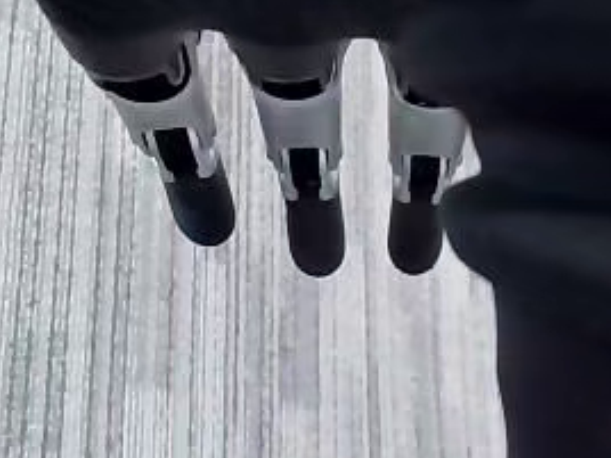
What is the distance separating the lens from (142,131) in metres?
0.15

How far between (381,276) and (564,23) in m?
0.46

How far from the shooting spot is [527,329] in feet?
0.21

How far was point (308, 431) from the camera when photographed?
442 mm

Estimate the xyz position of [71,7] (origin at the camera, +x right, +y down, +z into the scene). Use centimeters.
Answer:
(-2.6, -2.4, 9.3)

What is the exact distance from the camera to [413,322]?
508 millimetres

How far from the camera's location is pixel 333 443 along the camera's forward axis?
17.52 inches

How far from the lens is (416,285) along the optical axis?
0.52m

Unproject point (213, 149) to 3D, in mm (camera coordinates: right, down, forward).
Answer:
(-19, -16, 161)

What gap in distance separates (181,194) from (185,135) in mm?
22

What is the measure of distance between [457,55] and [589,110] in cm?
1.3

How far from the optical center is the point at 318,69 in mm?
122

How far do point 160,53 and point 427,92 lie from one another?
4.9 centimetres

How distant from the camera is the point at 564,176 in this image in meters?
0.06

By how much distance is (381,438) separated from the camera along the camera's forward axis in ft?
1.51

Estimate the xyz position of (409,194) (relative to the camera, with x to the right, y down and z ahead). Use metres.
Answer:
(0.023, -0.008, 0.155)
